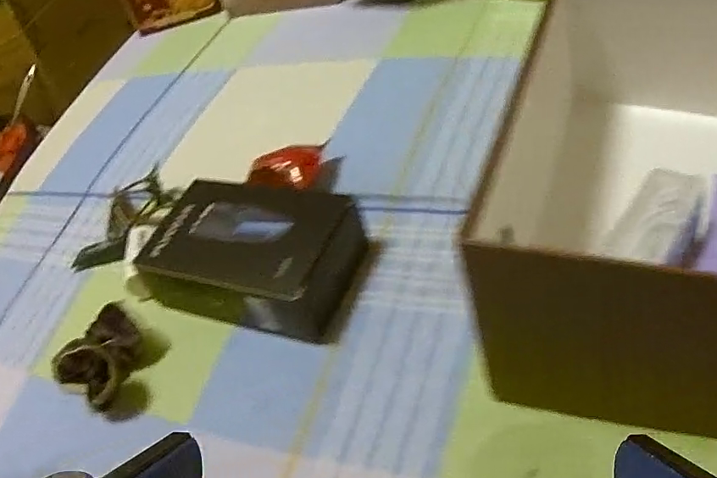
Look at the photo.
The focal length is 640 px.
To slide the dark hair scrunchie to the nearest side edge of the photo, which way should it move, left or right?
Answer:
left
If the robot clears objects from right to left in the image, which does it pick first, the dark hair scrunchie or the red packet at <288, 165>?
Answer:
the red packet
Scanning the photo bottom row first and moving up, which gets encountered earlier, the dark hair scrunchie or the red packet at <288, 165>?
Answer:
the dark hair scrunchie
